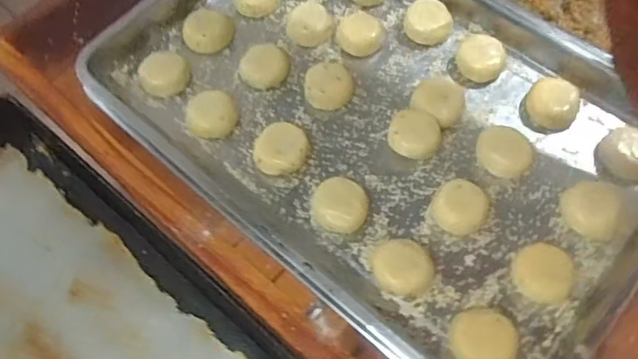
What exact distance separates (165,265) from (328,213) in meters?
0.219

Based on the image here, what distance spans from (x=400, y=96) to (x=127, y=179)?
334 millimetres

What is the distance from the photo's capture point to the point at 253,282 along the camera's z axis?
59.1cm

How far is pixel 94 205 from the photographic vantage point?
70.1 centimetres

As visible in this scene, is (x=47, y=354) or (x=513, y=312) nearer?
(x=513, y=312)

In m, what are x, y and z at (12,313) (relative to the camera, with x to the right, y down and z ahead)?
(-0.354, 0.155, 0.661)

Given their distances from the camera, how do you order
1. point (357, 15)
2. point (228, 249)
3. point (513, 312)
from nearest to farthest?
1. point (513, 312)
2. point (228, 249)
3. point (357, 15)

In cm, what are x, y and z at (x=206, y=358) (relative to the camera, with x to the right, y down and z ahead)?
(-12.2, 19.5, 62.4)

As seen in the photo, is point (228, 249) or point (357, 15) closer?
point (228, 249)

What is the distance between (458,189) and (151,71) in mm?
372

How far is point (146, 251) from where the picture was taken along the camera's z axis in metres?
0.671

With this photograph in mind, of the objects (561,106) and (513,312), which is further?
(561,106)

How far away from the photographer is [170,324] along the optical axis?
2.099ft

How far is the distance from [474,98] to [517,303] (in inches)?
9.61

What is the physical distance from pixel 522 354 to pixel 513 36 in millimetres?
372

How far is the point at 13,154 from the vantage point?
2.449ft

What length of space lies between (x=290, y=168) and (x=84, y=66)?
270 mm

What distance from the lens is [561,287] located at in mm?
534

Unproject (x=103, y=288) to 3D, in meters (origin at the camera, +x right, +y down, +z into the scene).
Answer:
(-0.251, 0.127, 0.664)

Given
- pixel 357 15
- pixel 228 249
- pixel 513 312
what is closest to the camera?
pixel 513 312

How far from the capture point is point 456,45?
0.698 metres

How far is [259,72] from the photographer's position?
0.659 meters

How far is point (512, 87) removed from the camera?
667 mm
